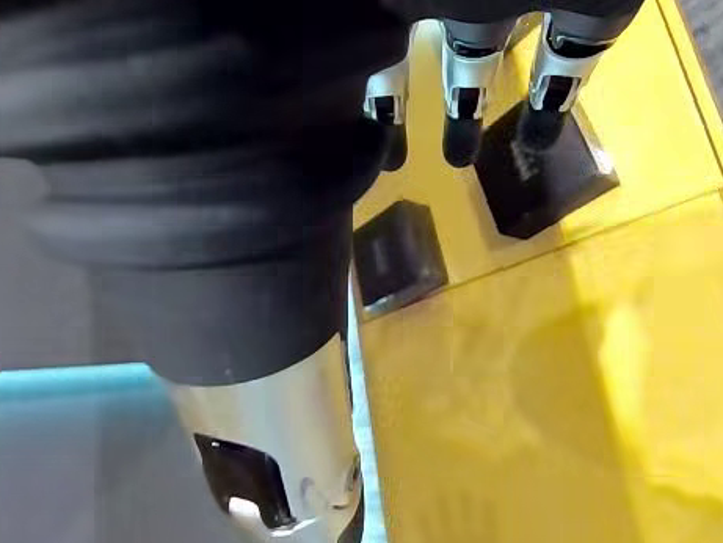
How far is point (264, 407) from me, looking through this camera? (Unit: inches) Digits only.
2.6
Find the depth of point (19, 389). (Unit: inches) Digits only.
26.9
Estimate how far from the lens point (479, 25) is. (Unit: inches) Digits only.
4.8
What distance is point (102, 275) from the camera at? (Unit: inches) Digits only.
2.4
